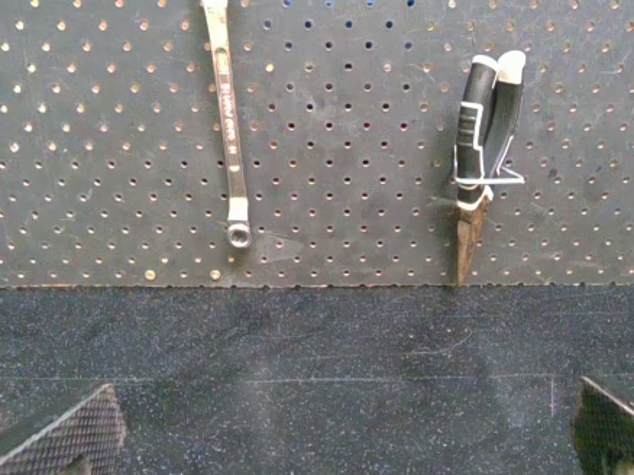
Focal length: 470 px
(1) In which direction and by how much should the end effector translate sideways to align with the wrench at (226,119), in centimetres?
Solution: Should be 8.8 cm left.
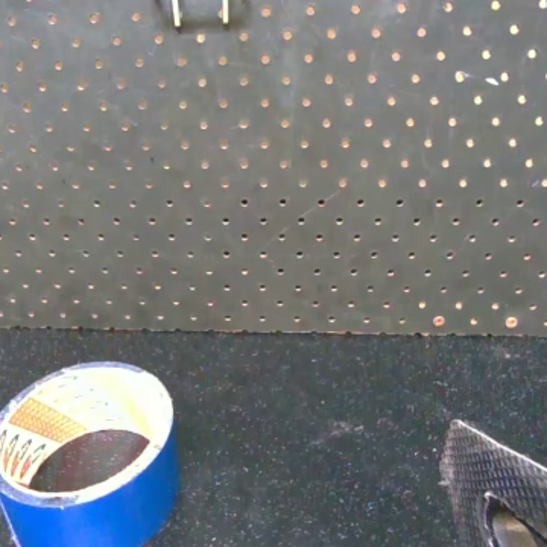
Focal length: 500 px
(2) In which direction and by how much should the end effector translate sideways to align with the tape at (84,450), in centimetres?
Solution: Should be 7.9 cm left.
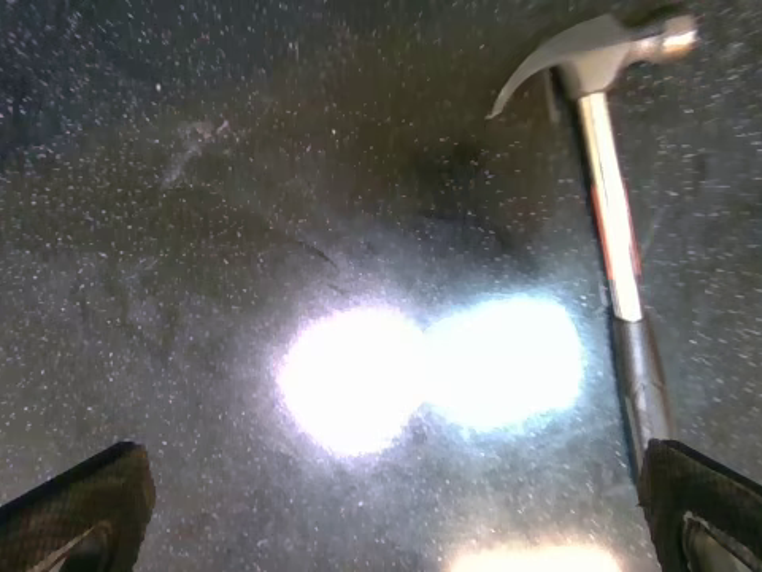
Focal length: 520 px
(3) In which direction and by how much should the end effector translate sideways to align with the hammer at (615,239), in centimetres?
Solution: Should be 7.8 cm right.
